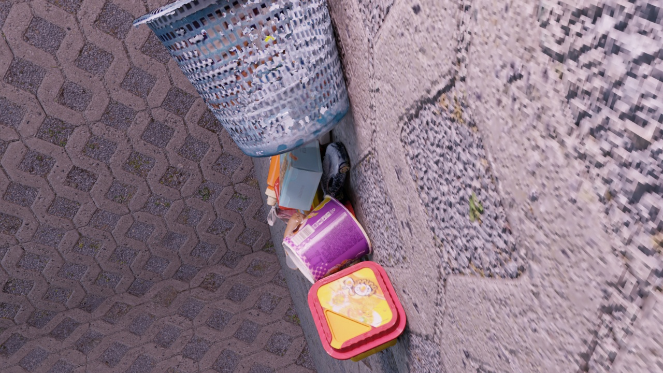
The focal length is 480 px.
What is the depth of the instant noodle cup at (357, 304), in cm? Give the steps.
Opposite edges: (338, 271), (374, 353)
Real size ~ 12.6 cm
Size in pixels = sqrt((374 - 338)**2 + (353 - 271)**2) = 90 px
Depth = focal length * real size / size in pixels = 480 * 12.6 / 90 = 67.2 cm
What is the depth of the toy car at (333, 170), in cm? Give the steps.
Opposite edges: (340, 142), (330, 195)
Real size ~ 8.3 cm
Size in pixels = sqrt((340 - 330)**2 + (195 - 142)**2) = 54 px
Depth = focal length * real size / size in pixels = 480 * 8.3 / 54 = 73.8 cm
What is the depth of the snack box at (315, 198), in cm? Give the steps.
Opposite edges: (273, 188), (323, 198)
Real size ~ 9.6 cm
Size in pixels = sqrt((323 - 273)**2 + (198 - 188)**2) = 51 px
Depth = focal length * real size / size in pixels = 480 * 9.6 / 51 = 90.4 cm
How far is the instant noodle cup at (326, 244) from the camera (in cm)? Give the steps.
Opposite edges: (288, 266), (346, 208)
Real size ~ 12.2 cm
Size in pixels = sqrt((346 - 288)**2 + (266 - 208)**2) = 82 px
Depth = focal length * real size / size in pixels = 480 * 12.2 / 82 = 71.4 cm
